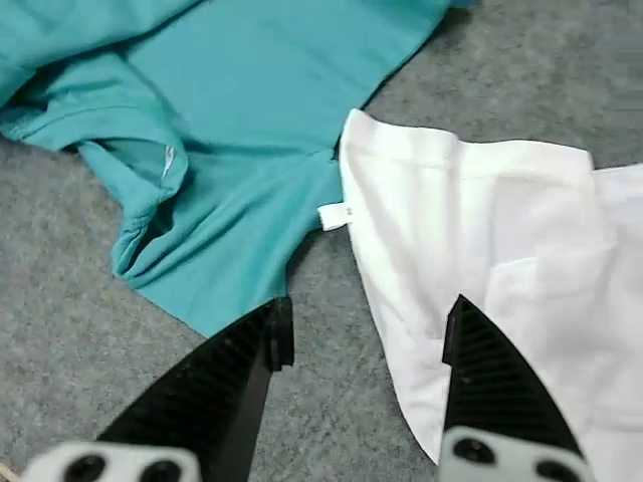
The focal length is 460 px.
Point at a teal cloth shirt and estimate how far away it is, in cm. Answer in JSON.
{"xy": [206, 107], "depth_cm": 26.7}
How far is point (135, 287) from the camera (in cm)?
27.2
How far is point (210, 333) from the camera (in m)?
0.259
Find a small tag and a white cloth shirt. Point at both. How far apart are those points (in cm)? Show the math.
Small tag: at (334, 215), depth ≈ 25.9 cm
White cloth shirt: at (512, 225), depth ≈ 25.1 cm
Gap across the image ≈ 9.8 cm
Depth gap = 25.9 − 25.1 = 0.8 cm
Straight-line distance = √(gap across the image² + depth gap²) = √(9.8² + 0.8²) = 9.8 cm
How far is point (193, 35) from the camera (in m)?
0.271
